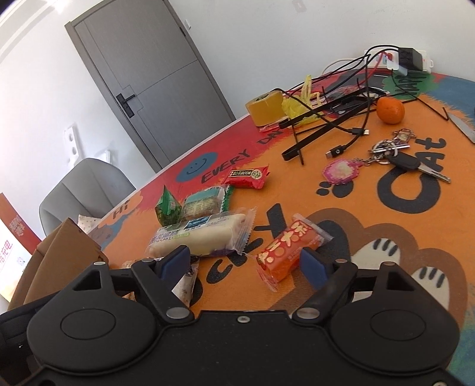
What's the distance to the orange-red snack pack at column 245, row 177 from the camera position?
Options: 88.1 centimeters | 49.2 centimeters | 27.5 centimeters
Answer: 27.5 centimeters
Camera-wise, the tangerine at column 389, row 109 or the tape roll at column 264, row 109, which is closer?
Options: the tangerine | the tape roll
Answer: the tangerine
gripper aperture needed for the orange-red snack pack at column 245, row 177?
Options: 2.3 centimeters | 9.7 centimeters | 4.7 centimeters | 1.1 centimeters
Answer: 2.3 centimeters
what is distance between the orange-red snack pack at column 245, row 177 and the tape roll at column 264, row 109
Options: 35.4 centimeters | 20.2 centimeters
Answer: 20.2 centimeters
